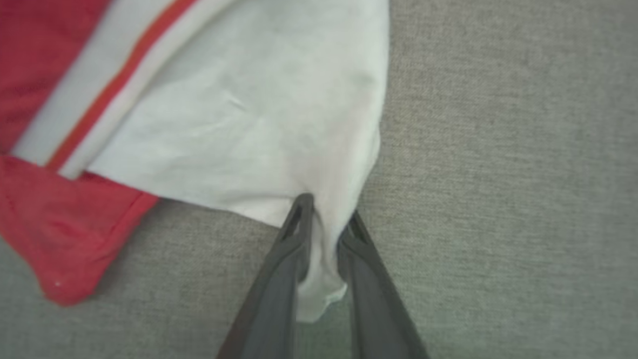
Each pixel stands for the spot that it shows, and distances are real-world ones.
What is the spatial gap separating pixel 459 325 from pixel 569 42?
118mm

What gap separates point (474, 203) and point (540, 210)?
0.025 meters

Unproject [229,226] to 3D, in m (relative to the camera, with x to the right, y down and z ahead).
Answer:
(-0.033, 0.017, 0.096)

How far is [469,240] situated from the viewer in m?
0.095

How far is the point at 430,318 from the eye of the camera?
0.094 m

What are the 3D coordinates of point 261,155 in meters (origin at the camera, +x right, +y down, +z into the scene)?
(-0.020, -0.008, 0.092)

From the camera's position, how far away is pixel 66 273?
0.287 ft

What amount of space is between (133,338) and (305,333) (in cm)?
6.2

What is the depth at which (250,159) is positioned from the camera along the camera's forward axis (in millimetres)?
92

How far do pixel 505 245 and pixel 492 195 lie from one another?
1.8 centimetres

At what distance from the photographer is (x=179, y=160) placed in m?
0.091

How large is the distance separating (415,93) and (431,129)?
0.015m

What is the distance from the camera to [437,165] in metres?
0.096

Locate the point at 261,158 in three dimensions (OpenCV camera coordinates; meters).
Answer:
(-0.020, -0.007, 0.092)

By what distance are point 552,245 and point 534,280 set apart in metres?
0.015

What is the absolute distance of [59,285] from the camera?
87mm

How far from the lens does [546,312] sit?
0.095 meters

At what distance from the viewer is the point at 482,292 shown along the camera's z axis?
94mm
